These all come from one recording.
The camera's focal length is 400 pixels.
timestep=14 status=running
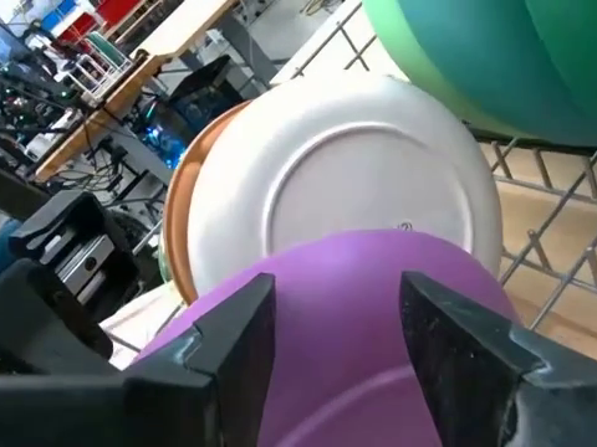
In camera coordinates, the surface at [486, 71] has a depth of 0.22 metres.
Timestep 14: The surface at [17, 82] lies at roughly 2.41 metres from the camera.
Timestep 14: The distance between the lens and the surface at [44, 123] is 2.34 metres.
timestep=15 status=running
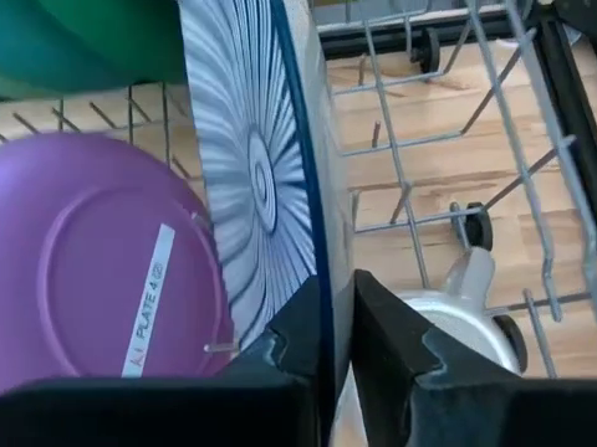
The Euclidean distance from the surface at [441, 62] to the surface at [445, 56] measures 0.01 metres.
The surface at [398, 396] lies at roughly 0.07 metres from the camera.
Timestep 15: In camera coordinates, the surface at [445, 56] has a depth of 0.39 metres.
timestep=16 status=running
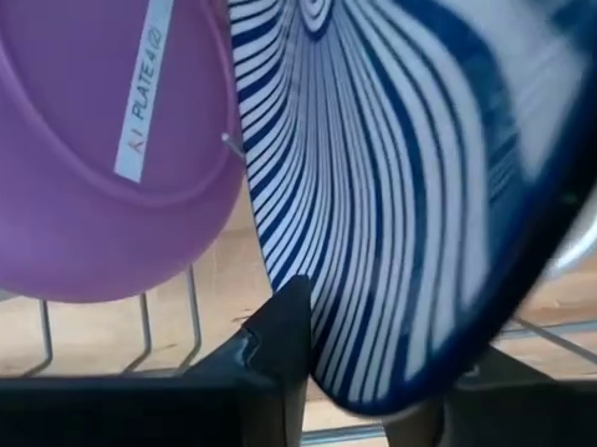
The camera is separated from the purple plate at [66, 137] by 0.14 metres.
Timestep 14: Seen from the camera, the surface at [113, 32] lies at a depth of 3.67 metres.
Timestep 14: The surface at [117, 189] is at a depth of 2.87 metres.
